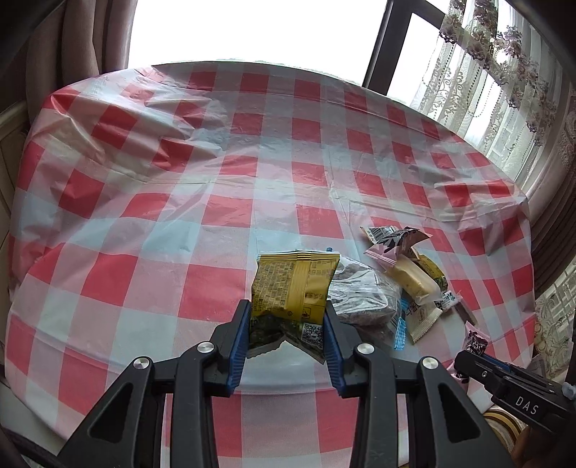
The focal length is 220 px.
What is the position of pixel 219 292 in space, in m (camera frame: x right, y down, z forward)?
(-0.057, 0.038, 0.190)

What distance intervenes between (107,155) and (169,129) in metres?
0.113

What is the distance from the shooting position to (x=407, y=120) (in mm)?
420

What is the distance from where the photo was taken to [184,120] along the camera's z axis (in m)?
0.318

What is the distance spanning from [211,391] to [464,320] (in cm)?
30.6

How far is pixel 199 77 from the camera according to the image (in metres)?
0.341

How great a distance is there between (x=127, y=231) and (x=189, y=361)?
0.211 m

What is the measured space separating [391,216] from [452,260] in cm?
13.0

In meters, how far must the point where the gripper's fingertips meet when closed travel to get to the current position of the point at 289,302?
0.024

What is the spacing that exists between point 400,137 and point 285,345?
494mm

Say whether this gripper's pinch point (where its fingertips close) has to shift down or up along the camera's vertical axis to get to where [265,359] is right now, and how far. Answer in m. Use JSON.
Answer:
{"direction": "down", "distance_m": 0.051}

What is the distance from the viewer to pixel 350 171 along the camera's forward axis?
36.7cm

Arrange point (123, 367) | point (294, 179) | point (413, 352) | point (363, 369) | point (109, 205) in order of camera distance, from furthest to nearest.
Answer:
1. point (294, 179)
2. point (109, 205)
3. point (413, 352)
4. point (123, 367)
5. point (363, 369)

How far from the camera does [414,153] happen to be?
1.352 feet

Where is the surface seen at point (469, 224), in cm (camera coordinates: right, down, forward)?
(37.5, -5.0, 33.1)

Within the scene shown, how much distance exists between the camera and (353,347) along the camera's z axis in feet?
0.257

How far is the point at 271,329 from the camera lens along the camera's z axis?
4.26 inches

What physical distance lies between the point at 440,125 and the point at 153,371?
28.51 inches

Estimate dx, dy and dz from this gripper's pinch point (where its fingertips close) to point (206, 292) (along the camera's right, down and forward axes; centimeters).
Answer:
(-6.9, 0.4, 5.6)

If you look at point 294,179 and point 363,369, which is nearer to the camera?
point 363,369

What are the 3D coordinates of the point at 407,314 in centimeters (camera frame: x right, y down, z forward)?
(12.5, 6.5, 19.3)

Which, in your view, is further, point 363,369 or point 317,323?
point 317,323

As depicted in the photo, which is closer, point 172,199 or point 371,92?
point 172,199

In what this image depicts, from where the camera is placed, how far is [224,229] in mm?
238

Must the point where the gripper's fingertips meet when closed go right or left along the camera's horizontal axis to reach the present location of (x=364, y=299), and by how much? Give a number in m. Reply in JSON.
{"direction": "right", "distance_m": 0.068}

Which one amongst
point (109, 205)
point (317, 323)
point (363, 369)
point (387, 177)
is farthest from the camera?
point (387, 177)

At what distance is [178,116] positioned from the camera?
31.0cm
